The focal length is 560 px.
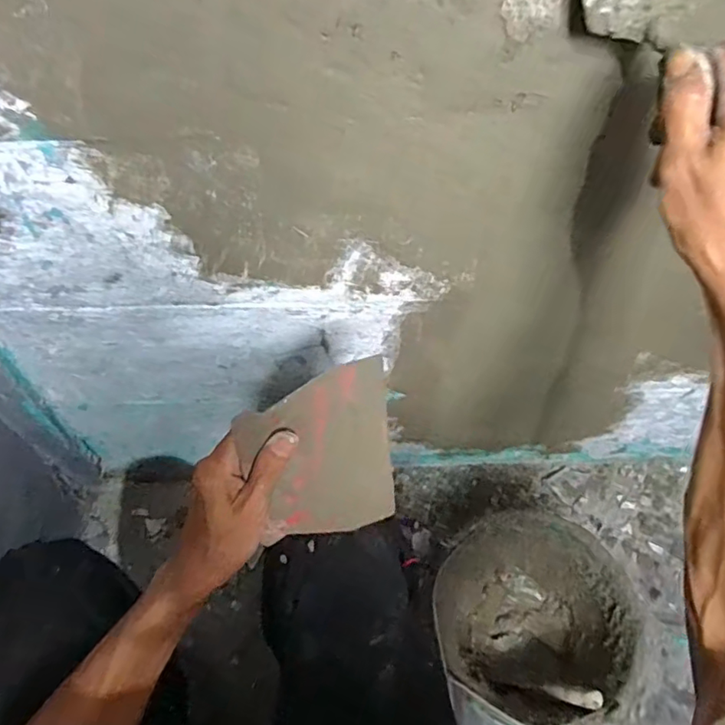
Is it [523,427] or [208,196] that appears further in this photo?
[523,427]

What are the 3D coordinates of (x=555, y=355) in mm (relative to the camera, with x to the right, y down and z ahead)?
(259, -8, 755)

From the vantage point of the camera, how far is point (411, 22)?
0.396 meters

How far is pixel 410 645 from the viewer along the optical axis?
50.5cm

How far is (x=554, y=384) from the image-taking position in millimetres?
812

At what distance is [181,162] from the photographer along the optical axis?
0.473 m

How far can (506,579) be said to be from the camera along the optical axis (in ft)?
2.948

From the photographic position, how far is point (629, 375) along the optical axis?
77.4cm

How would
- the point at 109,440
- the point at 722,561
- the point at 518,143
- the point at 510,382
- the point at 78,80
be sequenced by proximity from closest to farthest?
the point at 722,561 < the point at 78,80 < the point at 518,143 < the point at 510,382 < the point at 109,440

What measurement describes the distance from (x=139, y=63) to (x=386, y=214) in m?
0.233

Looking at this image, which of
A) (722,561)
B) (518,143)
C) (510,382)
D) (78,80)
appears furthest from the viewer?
(510,382)

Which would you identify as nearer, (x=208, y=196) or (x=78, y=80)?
(x=78, y=80)

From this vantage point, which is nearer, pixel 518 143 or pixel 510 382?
pixel 518 143

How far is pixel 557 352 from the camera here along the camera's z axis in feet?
2.456

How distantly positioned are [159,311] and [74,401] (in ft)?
0.851

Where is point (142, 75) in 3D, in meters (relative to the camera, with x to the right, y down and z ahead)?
(-0.158, -0.206, 0.409)

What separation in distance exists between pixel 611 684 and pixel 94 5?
2.878 feet

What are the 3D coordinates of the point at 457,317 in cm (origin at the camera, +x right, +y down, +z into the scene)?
(11.1, -5.2, 65.9)

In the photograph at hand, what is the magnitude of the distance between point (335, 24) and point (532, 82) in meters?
0.154

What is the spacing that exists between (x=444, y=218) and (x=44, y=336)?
48.4cm

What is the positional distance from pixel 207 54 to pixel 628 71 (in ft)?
1.014

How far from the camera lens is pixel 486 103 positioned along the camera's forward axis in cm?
44.6

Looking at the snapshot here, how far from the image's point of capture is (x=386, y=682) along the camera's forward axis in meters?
0.490
